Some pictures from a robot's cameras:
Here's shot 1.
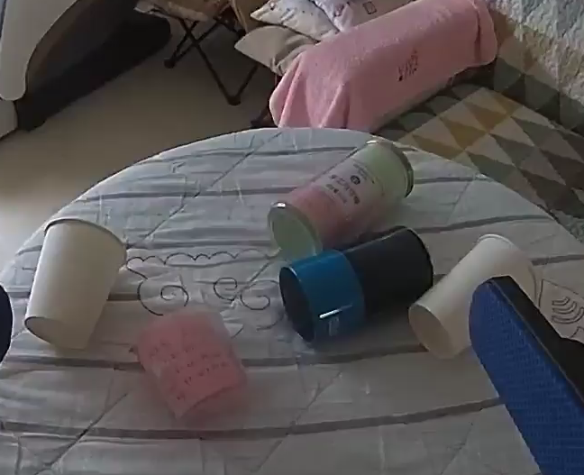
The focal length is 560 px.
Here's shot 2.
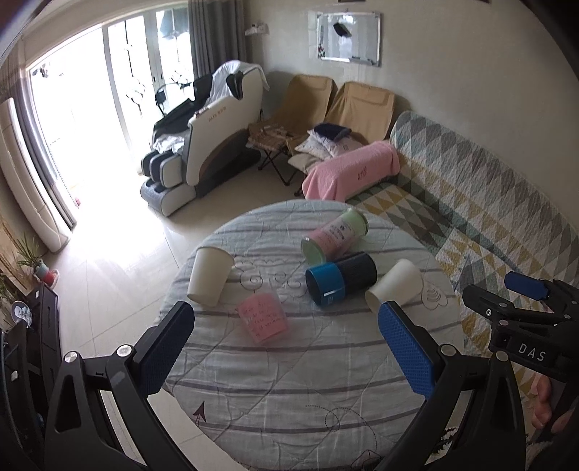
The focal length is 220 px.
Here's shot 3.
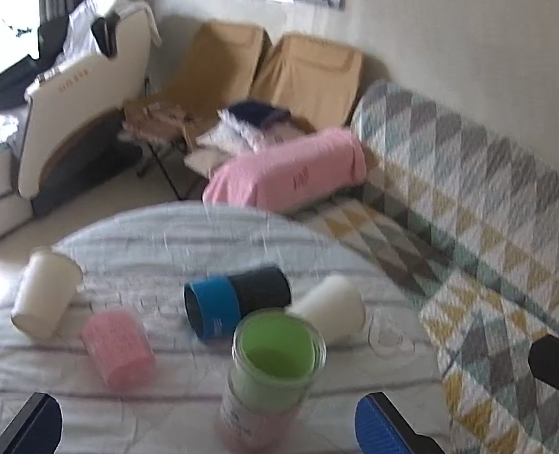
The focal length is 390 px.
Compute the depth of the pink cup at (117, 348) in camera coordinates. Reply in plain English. Around 320 mm.
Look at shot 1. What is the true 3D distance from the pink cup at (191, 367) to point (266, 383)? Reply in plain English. approx 73 mm
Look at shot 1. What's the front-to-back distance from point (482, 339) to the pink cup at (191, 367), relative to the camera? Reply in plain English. Looks like 244 mm.
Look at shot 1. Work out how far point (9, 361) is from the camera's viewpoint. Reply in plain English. Somewhere near 395 mm.
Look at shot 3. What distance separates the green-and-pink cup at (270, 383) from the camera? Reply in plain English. It's roughly 237 mm from the lens.
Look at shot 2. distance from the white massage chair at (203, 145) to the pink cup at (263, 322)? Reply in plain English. Roughly 1563 mm in a straight line.
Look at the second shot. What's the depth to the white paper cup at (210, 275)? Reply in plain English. Roughly 344 mm from the viewpoint.
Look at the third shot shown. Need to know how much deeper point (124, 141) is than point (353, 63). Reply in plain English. Something like 571 mm.
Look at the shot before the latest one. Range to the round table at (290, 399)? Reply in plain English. 252 mm.
